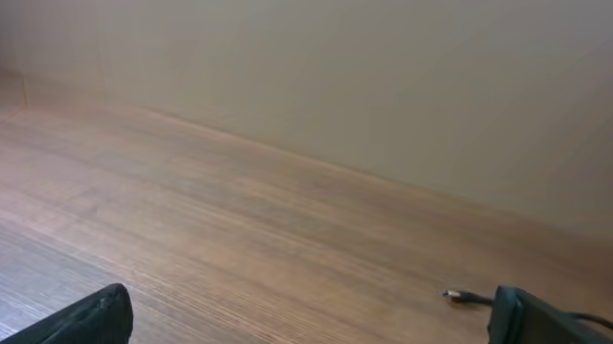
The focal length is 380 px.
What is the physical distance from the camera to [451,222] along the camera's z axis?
54.1cm

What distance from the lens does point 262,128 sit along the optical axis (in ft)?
2.279

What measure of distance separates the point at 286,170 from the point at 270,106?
0.437 feet

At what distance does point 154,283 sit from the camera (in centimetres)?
35.3

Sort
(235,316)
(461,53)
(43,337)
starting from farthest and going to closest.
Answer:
1. (461,53)
2. (235,316)
3. (43,337)

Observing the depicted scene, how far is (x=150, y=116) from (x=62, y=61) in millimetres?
262

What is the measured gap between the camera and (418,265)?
437 millimetres

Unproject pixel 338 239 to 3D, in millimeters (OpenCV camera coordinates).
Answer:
(39, 82, 460)

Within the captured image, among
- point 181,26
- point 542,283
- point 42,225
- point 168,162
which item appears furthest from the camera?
point 181,26

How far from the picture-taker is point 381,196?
1.904 feet

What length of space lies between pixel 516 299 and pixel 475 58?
1.696 feet

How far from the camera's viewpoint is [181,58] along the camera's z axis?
2.305ft

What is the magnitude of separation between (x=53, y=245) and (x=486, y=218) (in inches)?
21.77

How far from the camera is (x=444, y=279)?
16.52 inches

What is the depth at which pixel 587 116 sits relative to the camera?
1.645 feet

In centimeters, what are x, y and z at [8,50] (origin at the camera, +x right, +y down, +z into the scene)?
(-66.7, -27.3, 85.6)

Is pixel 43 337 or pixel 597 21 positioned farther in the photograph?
pixel 597 21

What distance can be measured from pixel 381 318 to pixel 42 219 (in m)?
0.367

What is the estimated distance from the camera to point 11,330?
0.949 feet

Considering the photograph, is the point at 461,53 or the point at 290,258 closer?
the point at 290,258

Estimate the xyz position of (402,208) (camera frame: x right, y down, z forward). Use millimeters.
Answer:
(141, 53, 555)

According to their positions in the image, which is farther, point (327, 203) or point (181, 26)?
point (181, 26)

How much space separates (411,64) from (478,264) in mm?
298
